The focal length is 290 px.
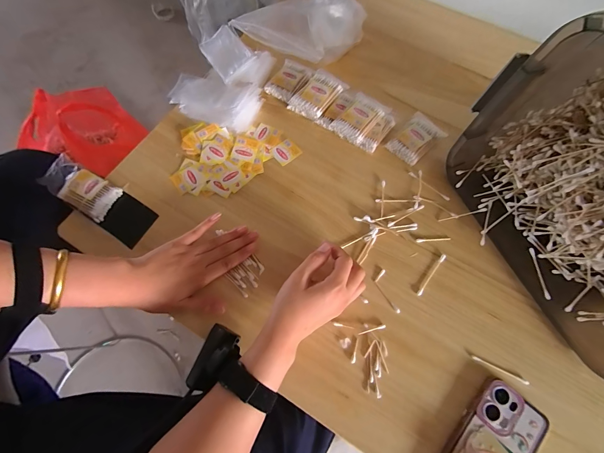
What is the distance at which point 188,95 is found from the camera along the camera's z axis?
519 mm

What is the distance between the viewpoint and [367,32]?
22.88 inches

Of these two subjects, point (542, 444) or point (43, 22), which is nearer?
point (542, 444)

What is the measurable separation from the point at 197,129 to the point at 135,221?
183mm

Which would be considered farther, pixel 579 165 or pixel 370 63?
pixel 370 63

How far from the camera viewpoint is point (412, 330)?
1.301ft

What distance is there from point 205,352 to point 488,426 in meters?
0.344

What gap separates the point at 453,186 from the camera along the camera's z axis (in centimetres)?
45.9

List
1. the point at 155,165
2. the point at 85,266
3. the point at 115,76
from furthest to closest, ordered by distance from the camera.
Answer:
1. the point at 115,76
2. the point at 155,165
3. the point at 85,266

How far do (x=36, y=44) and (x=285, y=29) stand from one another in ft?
4.850

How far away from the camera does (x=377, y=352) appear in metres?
0.385

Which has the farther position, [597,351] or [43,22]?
[43,22]

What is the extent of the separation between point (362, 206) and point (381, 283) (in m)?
0.121

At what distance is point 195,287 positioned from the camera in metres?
0.394

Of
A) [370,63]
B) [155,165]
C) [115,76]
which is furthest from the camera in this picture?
[115,76]

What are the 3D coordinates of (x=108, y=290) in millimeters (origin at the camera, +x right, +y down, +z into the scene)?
(-220, 73, 335)

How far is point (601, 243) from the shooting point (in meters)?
0.360

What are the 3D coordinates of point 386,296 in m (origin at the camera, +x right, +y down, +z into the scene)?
(0.117, 0.098, 0.410)

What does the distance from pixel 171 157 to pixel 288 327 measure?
35.1 cm

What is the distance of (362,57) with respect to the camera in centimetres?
57.2

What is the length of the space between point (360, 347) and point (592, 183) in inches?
13.58

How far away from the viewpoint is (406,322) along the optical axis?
39.9cm

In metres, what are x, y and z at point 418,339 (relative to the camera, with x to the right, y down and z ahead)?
(0.156, 0.152, 0.394)
